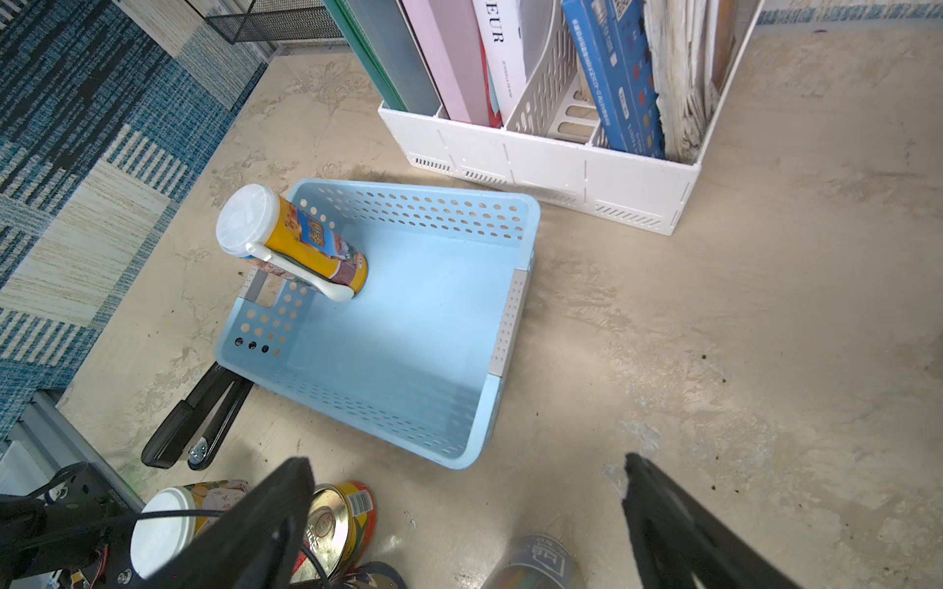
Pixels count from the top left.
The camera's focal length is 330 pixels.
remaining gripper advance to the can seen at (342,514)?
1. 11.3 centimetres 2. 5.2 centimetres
1
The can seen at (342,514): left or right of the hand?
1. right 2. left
2
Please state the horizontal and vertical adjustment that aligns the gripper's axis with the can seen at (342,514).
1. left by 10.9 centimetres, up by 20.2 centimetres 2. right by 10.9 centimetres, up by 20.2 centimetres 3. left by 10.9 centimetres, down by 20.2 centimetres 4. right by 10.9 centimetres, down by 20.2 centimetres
3
